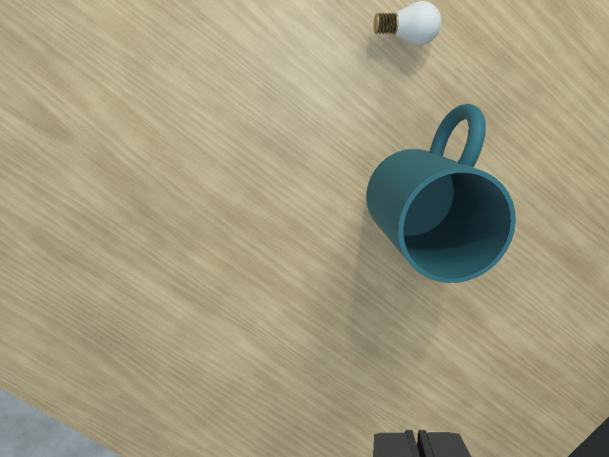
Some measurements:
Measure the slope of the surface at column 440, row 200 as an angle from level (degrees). 0°.
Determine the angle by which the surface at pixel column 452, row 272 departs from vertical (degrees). 0°.
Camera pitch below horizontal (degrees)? 74°.
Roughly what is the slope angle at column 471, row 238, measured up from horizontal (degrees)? 90°.
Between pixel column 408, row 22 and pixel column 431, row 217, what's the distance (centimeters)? 14 cm.
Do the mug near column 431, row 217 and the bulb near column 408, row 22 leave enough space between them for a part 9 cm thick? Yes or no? No.
